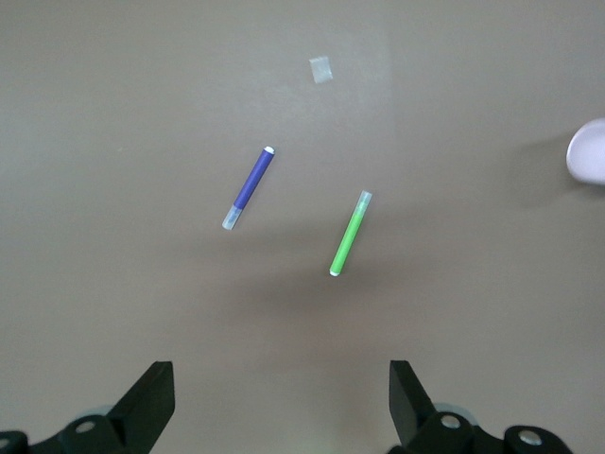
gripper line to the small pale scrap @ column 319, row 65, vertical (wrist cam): up: 25.4 centimetres
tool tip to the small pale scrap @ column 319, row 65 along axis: 34.6 centimetres
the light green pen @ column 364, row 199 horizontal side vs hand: right
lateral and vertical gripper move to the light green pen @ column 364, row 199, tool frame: right: 9.3 centimetres, up: 7.6 centimetres
